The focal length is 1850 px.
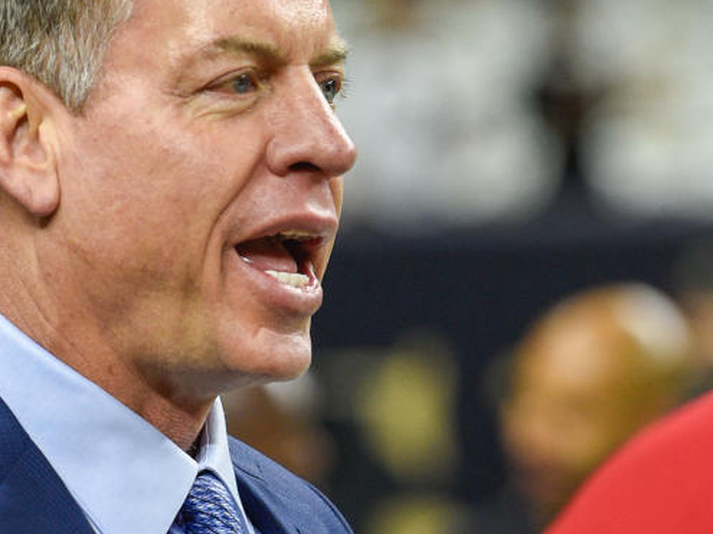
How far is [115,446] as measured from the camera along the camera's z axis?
1701 millimetres

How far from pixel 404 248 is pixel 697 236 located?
1146 millimetres

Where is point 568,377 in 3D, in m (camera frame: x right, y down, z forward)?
(0.54, 0.28, 4.72)

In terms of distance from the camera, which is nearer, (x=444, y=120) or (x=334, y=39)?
(x=334, y=39)

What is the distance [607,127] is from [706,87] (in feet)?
7.41

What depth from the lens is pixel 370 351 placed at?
267 inches

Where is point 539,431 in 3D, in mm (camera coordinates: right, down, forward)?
(464, 417, 4735)

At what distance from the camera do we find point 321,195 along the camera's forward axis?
1751 millimetres

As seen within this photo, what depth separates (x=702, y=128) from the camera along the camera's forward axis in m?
11.0

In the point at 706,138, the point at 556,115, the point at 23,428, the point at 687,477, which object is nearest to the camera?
the point at 687,477

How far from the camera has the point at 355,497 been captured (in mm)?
6441

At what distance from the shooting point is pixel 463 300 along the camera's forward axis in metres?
6.86

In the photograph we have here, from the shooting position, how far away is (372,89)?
28.3 ft

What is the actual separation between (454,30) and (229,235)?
8.26 m

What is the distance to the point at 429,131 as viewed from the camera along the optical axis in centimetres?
869

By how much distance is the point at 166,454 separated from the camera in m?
1.72

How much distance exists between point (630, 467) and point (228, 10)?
0.63 m

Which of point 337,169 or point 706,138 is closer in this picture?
point 337,169

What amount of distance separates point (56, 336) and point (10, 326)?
44mm

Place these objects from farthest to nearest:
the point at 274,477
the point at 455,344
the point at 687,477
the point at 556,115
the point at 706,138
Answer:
the point at 706,138, the point at 556,115, the point at 455,344, the point at 274,477, the point at 687,477

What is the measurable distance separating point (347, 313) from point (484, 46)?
341 centimetres

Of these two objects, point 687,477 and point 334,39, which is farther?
point 334,39

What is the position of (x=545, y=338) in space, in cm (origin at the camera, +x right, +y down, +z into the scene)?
(50, 19, 491)
